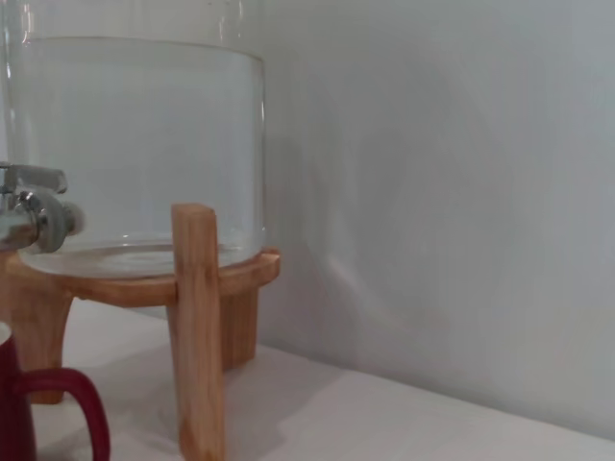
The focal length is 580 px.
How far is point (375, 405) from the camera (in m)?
0.41
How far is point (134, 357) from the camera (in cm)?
49.2
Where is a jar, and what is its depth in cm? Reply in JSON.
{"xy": [133, 96], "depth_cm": 30.6}
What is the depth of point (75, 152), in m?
0.31
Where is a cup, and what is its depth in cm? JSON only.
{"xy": [17, 447], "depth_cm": 26.2}
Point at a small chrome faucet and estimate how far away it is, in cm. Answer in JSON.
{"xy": [35, 218], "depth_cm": 30.5}
